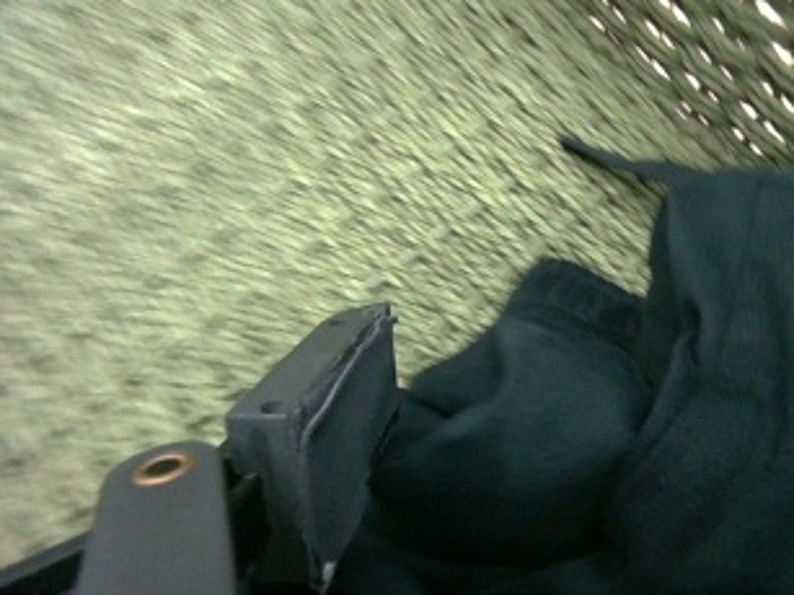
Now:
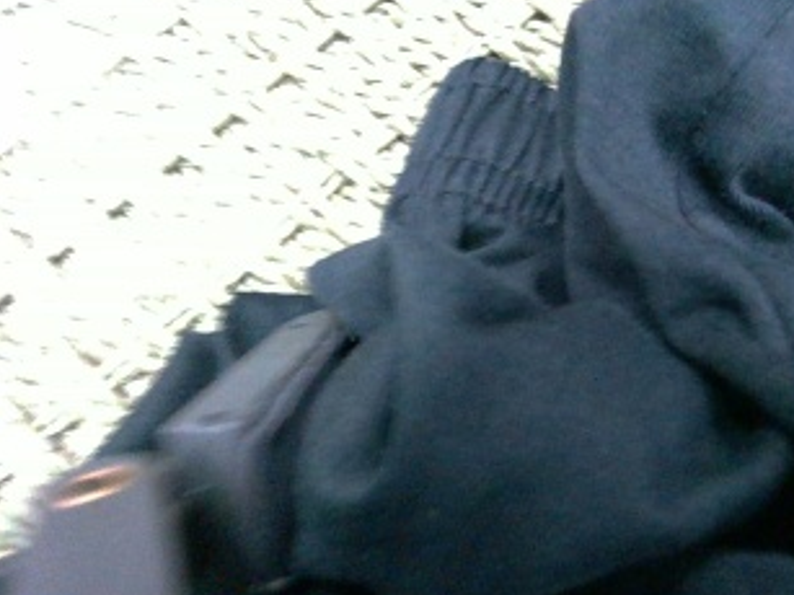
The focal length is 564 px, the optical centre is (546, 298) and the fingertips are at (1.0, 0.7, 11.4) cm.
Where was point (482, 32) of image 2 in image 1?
[544, 233]
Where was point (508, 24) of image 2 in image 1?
[560, 229]
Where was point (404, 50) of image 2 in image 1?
[494, 243]
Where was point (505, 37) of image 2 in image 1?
[559, 237]
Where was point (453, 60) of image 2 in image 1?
[527, 252]
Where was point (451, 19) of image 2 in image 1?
[525, 224]
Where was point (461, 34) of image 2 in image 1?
[531, 234]
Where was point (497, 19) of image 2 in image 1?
[553, 225]
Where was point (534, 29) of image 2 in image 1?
[582, 229]
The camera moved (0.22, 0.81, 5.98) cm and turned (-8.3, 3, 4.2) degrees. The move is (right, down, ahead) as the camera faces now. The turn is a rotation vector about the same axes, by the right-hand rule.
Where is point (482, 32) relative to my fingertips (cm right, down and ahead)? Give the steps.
Match in image 1: (544, 233)
Lens distortion: small
With the camera's turn undone = (544, 233) rotated by (8.3, -3, -4.2) degrees = (506, 149)
Disparity in y = 149 - 32 = 117 px
Pixels from centre = 149 - 298 = -149 px
Depth = (focal length * move down - pixels from centre * move ahead) / disparity = (564 * 0.81 - (-149) * 5.98) / 117 = (456.84 - (-891.02)) / 117 = 1347.86 / 117 = 11.5 cm
Right of the camera = (x - centre x) * depth / focal length = (482 - 546) * 11.5 / 564 = -1.3 cm
Down from the camera = (y - centre y) * depth / focal length = (32 - 298) * 11.5 / 564 = -5.4 cm
From the fingertips = (right, down, depth) - fingertips = (-1.3, -5.4, 11.5) - (1.0, 0.7, 11.4) = (-2.3, -6.1, 0.1) cm
Would the fingertips close on that exact spot? no
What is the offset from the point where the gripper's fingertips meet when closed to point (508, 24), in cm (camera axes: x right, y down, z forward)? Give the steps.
Match in image 1: (560, 229)
Lens distortion: small
With the camera's turn undone = (560, 229) rotated by (8.3, -3, -4.2) degrees = (522, 144)
Disparity in y = 144 - 24 = 120 px
Pixels from centre = 144 - 298 = -154 px
Depth = (focal length * move down - pixels from centre * move ahead) / disparity = (564 * 0.81 - (-154) * 5.98) / 120 = (456.84 - (-920.92)) / 120 = 1377.76 / 120 = 11.5 cm
Right of the camera = (x - centre x) * depth / focal length = (508 - 546) * 11.5 / 564 = -0.8 cm
Down from the camera = (y - centre y) * depth / focal length = (24 - 298) * 11.5 / 564 = -5.6 cm
From the fingertips = (right, down, depth) - fingertips = (-0.8, -5.6, 11.5) - (1.0, 0.7, 11.4) = (-1.8, -6.3, 0.1) cm
Would the fingertips close on that exact spot? no
